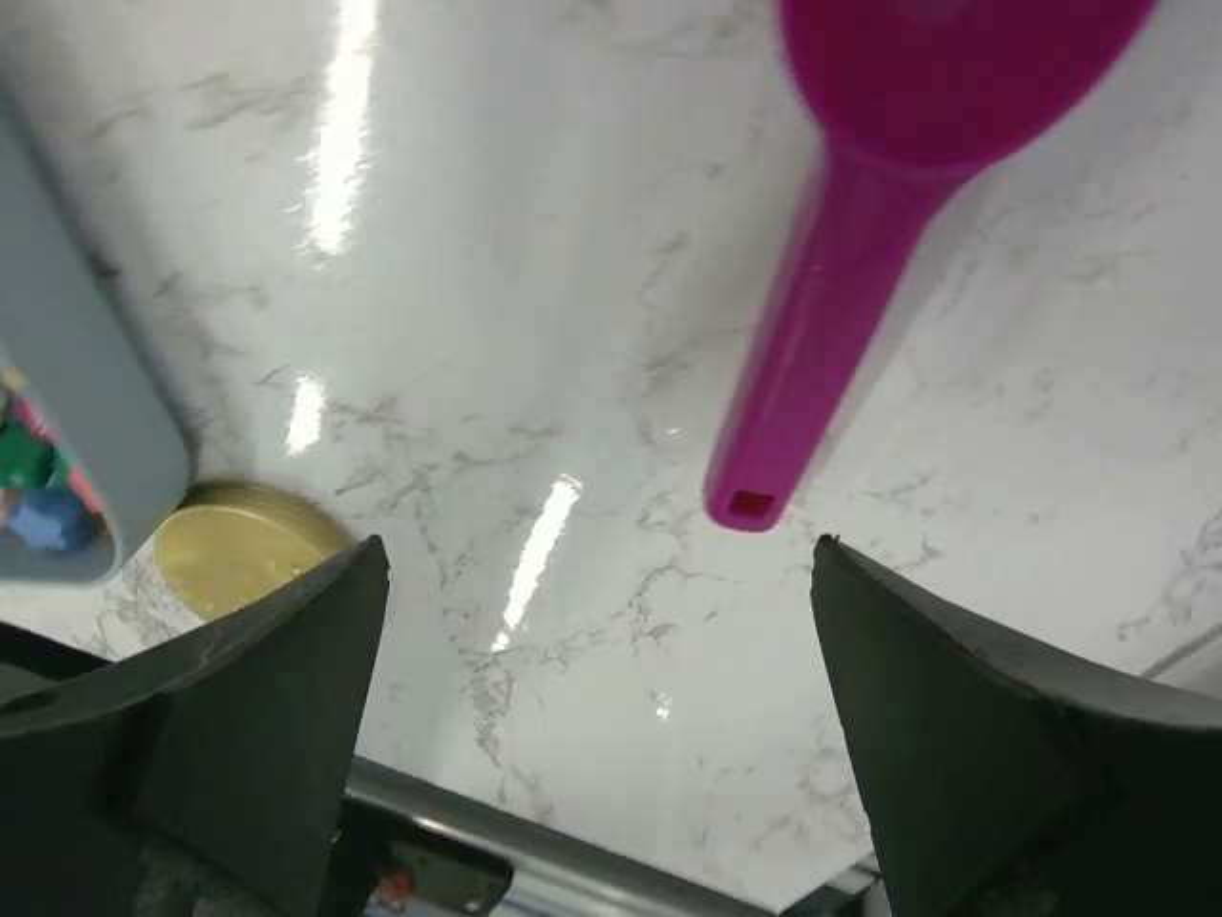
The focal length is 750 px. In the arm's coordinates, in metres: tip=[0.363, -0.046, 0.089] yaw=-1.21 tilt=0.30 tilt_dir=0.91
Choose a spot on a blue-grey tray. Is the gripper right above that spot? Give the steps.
Blue-grey tray: pixel (67, 423)
Where the gripper would land: (644, 377)
Offset right in the picture ≈ -0.158 m
Offset up in the picture ≈ -0.009 m
Picture right, in the arm's axes = (cos(yaw), sin(yaw)) = (cos(-1.21), sin(-1.21)) = (0.353, -0.936)
Picture up, in the arm's axes = (-sin(yaw), cos(yaw)) = (0.936, 0.353)
Move = offset right * picture right + offset up * picture up = -0.158 * (0.353, -0.936) + (-0.009) * (0.936, 0.353) = (-0.064, 0.145) m
New position = tip + move = (0.363, -0.046) + (-0.064, 0.145) = (0.299, 0.099) m
Distance to move = sqrt((-0.064)^2 + 0.145^2) = 0.158 m
Lined up (within 0.02 m)? 0.158 >= 0.02, so no
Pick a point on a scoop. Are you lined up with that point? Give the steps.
Scoop: pixel (860, 287)
Where the gripper would land: (644, 377)
Offset right in the picture ≈ 0.050 m
Offset up in the picture ≈ 0.038 m
Picture right, in the arm's axes = (cos(yaw), sin(yaw)) = (cos(-1.21), sin(-1.21)) = (0.353, -0.936)
Picture up, in the arm's axes = (-sin(yaw), cos(yaw)) = (0.936, 0.353)
Move = offset right * picture right + offset up * picture up = 0.050 * (0.353, -0.936) + 0.038 * (0.936, 0.353) = (0.053, -0.033) m
New position = tip + move = (0.363, -0.046) + (0.053, -0.033) = (0.416, -0.079) m
Distance to move = sqrt(0.053^2 + (-0.033)^2) = 0.062 m
Lined up (within 0.02 m)? 0.062 >= 0.02, so no
